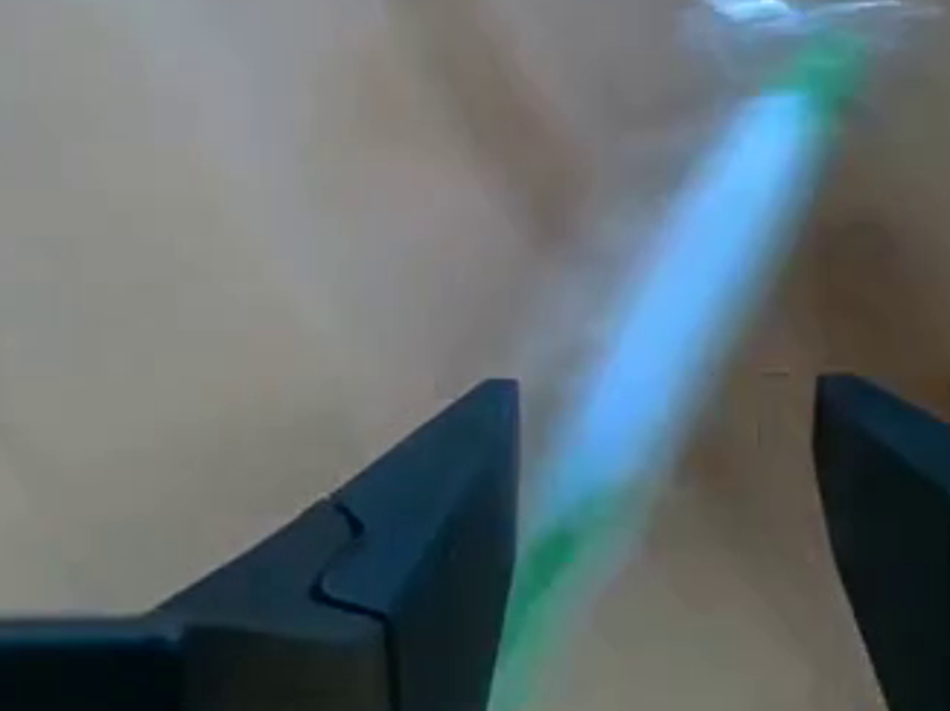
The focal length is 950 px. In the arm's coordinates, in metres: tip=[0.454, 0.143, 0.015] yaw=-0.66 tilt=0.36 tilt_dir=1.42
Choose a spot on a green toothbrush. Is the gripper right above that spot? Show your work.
Green toothbrush: pixel (721, 220)
Where the gripper would land: (694, 382)
Gap right in the picture ≈ 0.003 m
Gap up in the picture ≈ 0.021 m
Picture right, in the arm's axes = (cos(yaw), sin(yaw)) = (cos(-0.66), sin(-0.66)) = (0.790, -0.613)
Picture up, in the arm's axes = (-sin(yaw), cos(yaw)) = (0.613, 0.790)
Move = gap right × picture right + gap up × picture up = 0.003 × (0.790, -0.613) + 0.021 × (0.613, 0.790) = (0.015, 0.015) m
New position = tip + move = (0.454, 0.143) + (0.015, 0.015) = (0.469, 0.158) m
Length of the move = √(0.015² + 0.015²) = 0.021 m
Lined up (within 0.02 m)? 0.021 ≥ 0.02, so no
